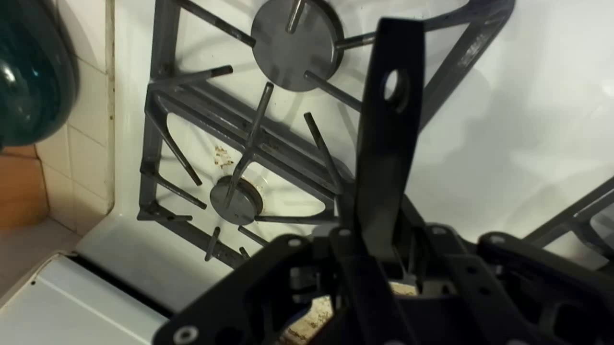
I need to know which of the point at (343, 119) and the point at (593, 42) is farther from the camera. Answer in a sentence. Comparing the point at (343, 119) with the point at (593, 42), the object at greater depth is the point at (343, 119).
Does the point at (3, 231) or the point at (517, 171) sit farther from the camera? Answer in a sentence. Comparing the point at (3, 231) with the point at (517, 171), the object at greater depth is the point at (3, 231).
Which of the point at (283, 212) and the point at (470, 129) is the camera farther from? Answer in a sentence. Between the point at (283, 212) and the point at (470, 129), the object deeper in the scene is the point at (283, 212).
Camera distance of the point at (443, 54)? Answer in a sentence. The z-distance from the camera to the point at (443, 54) is 28.0 cm.
